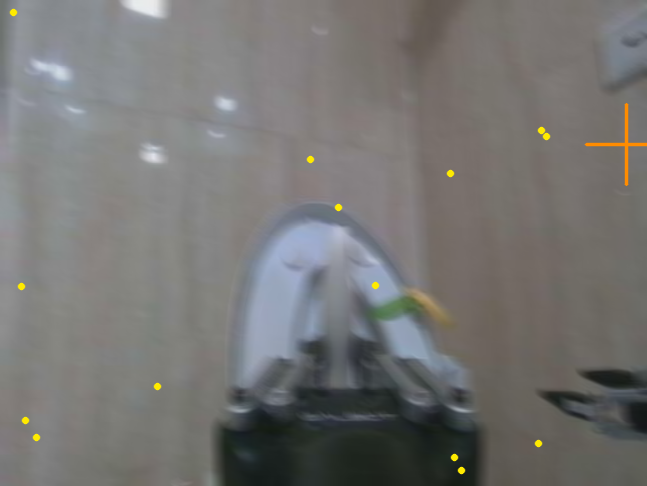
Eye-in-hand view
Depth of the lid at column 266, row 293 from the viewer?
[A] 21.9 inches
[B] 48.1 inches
[A]
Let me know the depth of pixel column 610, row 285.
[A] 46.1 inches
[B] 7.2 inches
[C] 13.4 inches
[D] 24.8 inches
[D]
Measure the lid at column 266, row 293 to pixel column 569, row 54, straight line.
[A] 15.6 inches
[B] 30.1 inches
[B]
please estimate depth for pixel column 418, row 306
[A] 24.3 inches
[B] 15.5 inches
[A]
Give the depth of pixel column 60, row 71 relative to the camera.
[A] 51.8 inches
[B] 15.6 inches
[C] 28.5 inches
[C]
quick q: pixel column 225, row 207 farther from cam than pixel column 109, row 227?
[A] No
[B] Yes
[B]
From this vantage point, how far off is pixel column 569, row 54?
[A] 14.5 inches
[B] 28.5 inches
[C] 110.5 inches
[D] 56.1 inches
[B]
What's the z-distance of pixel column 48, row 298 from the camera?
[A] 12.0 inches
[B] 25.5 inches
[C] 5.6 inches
[B]
